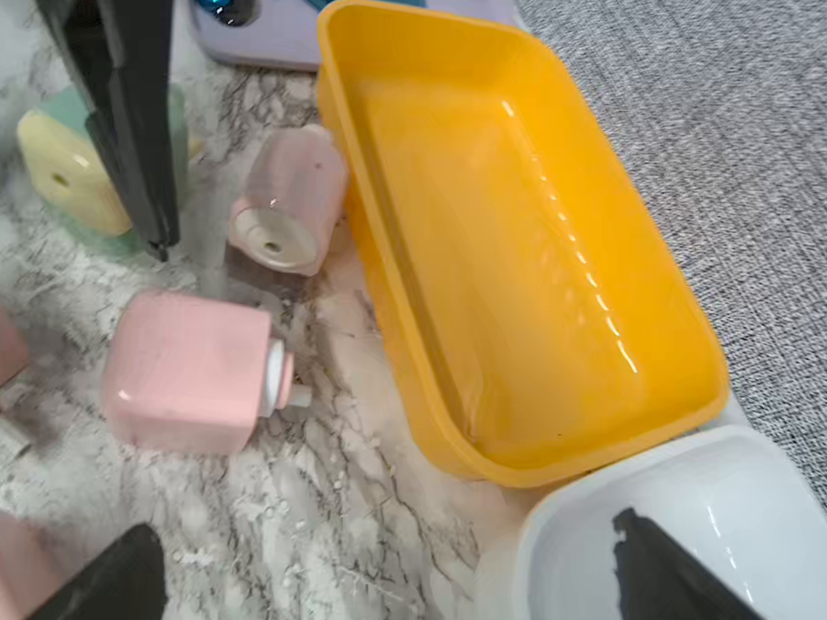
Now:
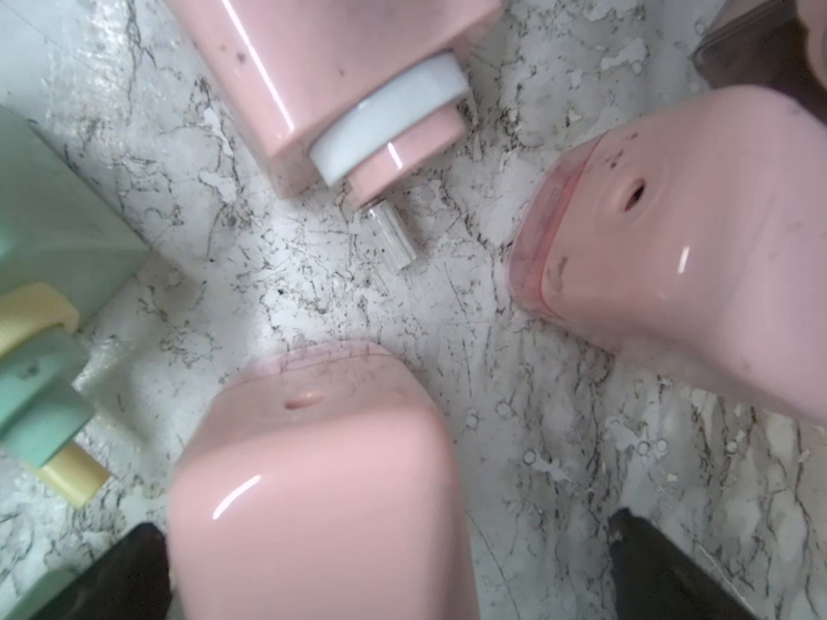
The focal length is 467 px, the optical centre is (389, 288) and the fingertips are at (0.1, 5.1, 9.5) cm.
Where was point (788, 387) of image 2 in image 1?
[205, 416]
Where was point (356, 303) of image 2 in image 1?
[2, 496]
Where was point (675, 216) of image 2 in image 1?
[112, 356]
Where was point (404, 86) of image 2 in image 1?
out of view
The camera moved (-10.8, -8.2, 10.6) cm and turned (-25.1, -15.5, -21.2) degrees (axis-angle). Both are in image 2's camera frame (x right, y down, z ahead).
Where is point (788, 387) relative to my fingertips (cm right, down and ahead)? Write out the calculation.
Match in image 1: (205, 416)
Lens distortion: small
With the camera's turn undone = (205, 416) rotated by (25.1, 15.5, 21.2) degrees = (344, 161)
Shift in x = 344 - 788 = -444 px
Pixels from centre = 344 - 389 = -45 px
Depth = (focal length · move right - pixels from centre · move ahead) / shift = (467 · (-10.8) - (-45) · 10.6) / (-444) = (-5043.6 - (-477)) / (-444) = -4566.6 / (-444) = 10.3 cm
Right of the camera = (x - centre x) · depth / focal length = (788 - 389) · 10.3 / 467 = 8.8 cm
Down from the camera = (y - centre y) · depth / focal length = (387 - 288) · 10.3 / 467 = 2.2 cm
Offset = (right, down, depth) - fingertips = (8.8, 2.2, 10.3) - (0.1, 5.1, 9.5) = (8.7, -2.9, 0.8) cm
If I closed now, would that point be between the fingertips? no
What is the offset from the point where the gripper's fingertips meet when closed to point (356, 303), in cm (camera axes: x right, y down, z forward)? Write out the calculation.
Match in image 1: (2, 496)
Lens distortion: small
With the camera's turn undone = (2, 496) rotated by (25.1, 15.5, 21.2) degrees = (182, 165)
Shift in x = 182 - 356 = -174 px
Pixels from centre = 182 - 389 = -207 px
Depth = (focal length · move right - pixels from centre · move ahead) / shift = (467 · (-10.8) - (-207) · 10.6) / (-174) = (-5043.6 - (-2194.2)) / (-174) = -2849.4 / (-174) = 16.4 cm
Right of the camera = (x - centre x) · depth / focal length = (356 - 389) · 16.4 / 467 = -1.2 cm
Down from the camera = (y - centre y) · depth / focal length = (303 - 288) · 16.4 / 467 = 0.5 cm
Offset = (right, down, depth) - fingertips = (-1.2, 0.5, 16.4) - (0.1, 5.1, 9.5) = (-1.3, -4.6, 6.9) cm
If I closed now, would that point be between the fingertips? no
